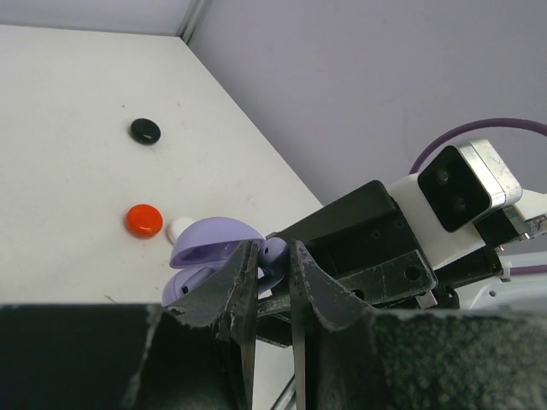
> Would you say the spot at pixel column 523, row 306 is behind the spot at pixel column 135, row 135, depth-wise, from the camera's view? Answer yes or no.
No.
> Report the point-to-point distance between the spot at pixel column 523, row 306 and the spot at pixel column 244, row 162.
Around 20.0 inches.
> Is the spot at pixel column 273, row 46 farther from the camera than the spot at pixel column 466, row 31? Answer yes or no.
Yes.
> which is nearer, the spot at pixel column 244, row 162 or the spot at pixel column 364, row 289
The spot at pixel column 364, row 289.
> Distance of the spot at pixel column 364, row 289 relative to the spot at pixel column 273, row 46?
Around 27.1 inches.
